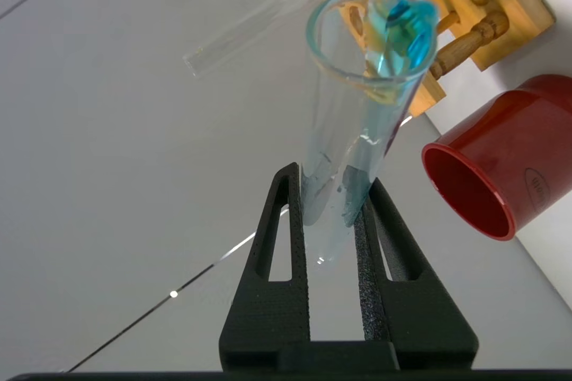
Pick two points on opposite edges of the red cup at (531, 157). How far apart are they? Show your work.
Actual span: about 7.4 cm
Edge pixels: (487, 103), (562, 195)
Apparent span = sqrt((562 - 487)^2 + (195 - 103)^2) = 119 px
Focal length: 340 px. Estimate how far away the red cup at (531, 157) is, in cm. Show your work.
Depth = focal length * actual span / apparent span = 340 * 7.4 / 119 = 21.1 cm
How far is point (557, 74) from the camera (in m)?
0.221
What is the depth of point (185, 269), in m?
0.434
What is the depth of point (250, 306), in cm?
7.6
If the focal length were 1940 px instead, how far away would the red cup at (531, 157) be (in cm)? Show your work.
Depth = focal length * actual span / apparent span = 1940 * 7.4 / 119 = 120.6 cm
